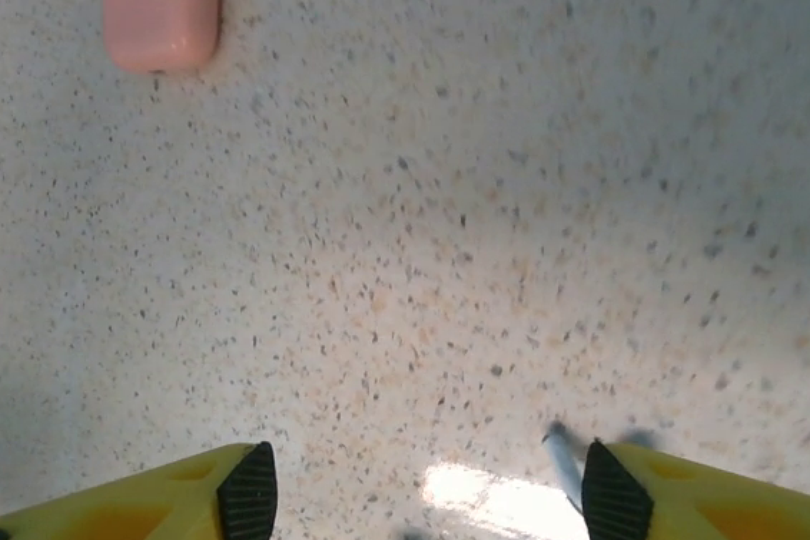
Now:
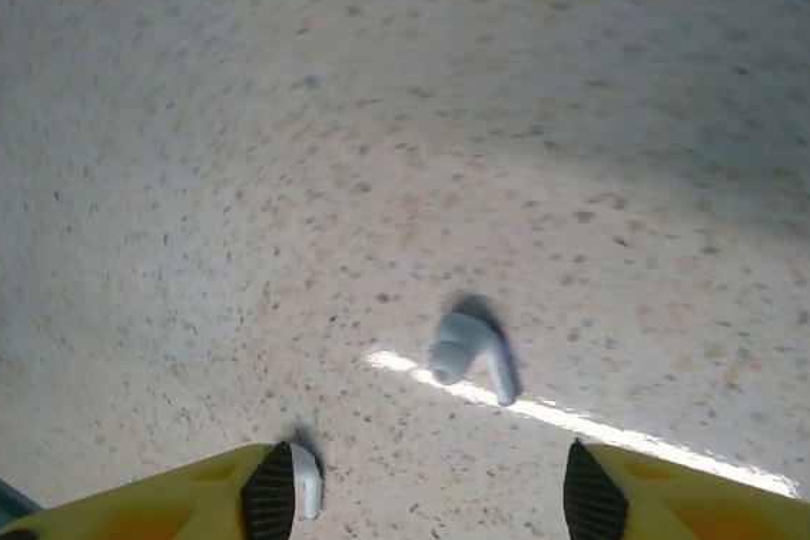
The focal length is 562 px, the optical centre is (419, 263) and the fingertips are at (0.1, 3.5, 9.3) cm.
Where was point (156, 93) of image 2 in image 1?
[246, 198]
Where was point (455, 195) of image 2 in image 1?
[565, 250]
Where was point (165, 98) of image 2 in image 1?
[255, 201]
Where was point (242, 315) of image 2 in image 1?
[339, 411]
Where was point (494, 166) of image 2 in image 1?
[604, 214]
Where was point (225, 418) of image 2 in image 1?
[322, 534]
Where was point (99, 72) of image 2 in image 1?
[190, 188]
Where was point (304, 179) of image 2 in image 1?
[401, 259]
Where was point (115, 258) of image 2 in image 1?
[200, 369]
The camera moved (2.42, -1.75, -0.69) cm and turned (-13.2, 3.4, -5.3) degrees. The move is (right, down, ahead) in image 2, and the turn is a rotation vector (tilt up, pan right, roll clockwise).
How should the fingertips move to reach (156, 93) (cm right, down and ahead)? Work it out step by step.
Match in image 1: (246, 198)
Lens distortion: small
With the camera's turn undone = (246, 198) rotated by (13.2, -3.4, 5.3) degrees = (211, 39)
Parallax in x = 211 − 156 = 55 px
Pixels from centre = 211 − 419 = -208 px
Depth = (focal length × move right − pixels from centre × move ahead) / parallax = (562 × 2.42 − (-208) × (-0.69)) / 55 = (1360.04 − 143.52) / 55 = 1216.52 / 55 = 22.1 cm
Right of the camera = (x − centre x) × depth / focal length = (156 − 419) × 22.1 / 562 = -10.3 cm
Down from the camera = (y − centre y) × depth / focal length = (93 − 263) × 22.1 / 562 = -6.7 cm
From the fingertips = (right, down, depth) − fingertips = (-10.3, -6.7, 22.1) − (0.1, 3.5, 9.3) = (-10.4, -10.2, 12.8) cm
Between the fingers? no
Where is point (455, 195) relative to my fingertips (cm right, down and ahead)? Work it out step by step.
Match in image 1: (565, 250)
Lens distortion: small
With the camera's turn undone = (565, 250) rotated by (13.2, -3.4, 5.3) degrees = (540, 131)
Parallax in x = 540 − 455 = 85 px
Pixels from centre = 540 − 419 = 121 px
Depth = (focal length × move right − pixels from centre × move ahead) / parallax = (562 × 2.42 − 121 × (-0.69)) / 85 = (1360.04 − (-83.49)) / 85 = 1443.53 / 85 = 17.0 cm
Right of the camera = (x − centre x) × depth / focal length = (455 − 419) × 17.0 / 562 = 1.1 cm
Down from the camera = (y − centre y) × depth / focal length = (195 − 263) × 17.0 / 562 = -2.1 cm
From the fingertips = (right, down, depth) − fingertips = (1.1, -2.1, 17.0) − (0.1, 3.5, 9.3) = (1.0, -5.6, 7.7) cm
Between the fingers? no
